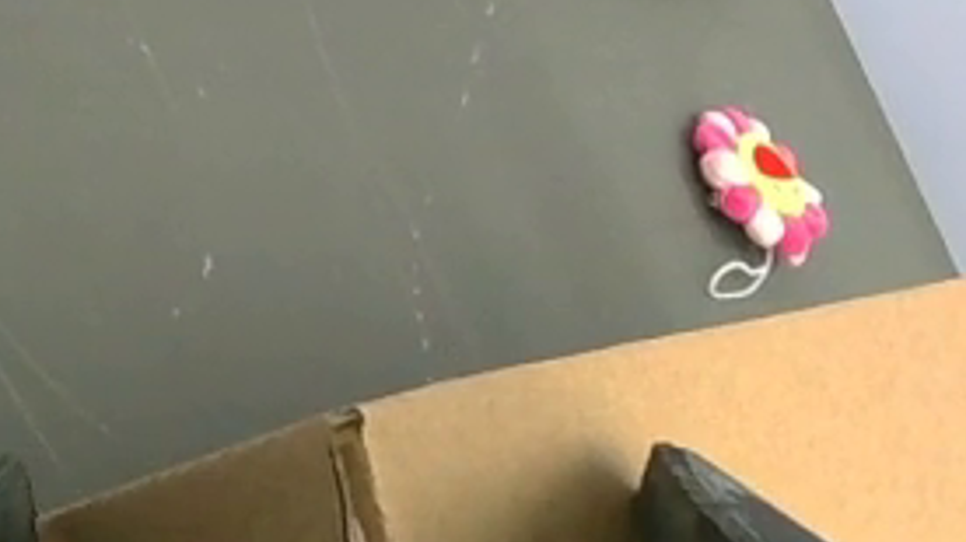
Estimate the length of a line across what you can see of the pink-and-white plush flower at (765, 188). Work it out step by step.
Physical size ~ 7.2 cm
Edge pixels: (697, 127), (822, 239)
Apparent size = sqrt((822 - 697)**2 + (239 - 127)**2) = 168 px
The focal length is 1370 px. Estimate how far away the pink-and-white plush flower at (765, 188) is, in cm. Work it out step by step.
Depth = focal length * physical size / apparent size = 1370 * 7.2 / 168 = 58.7 cm
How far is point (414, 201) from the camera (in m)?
0.433
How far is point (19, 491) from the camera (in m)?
0.150
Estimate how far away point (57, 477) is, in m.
0.315
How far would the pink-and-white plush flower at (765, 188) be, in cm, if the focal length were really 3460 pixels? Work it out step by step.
Depth = focal length * physical size / apparent size = 3460 * 7.2 / 168 = 148.3 cm
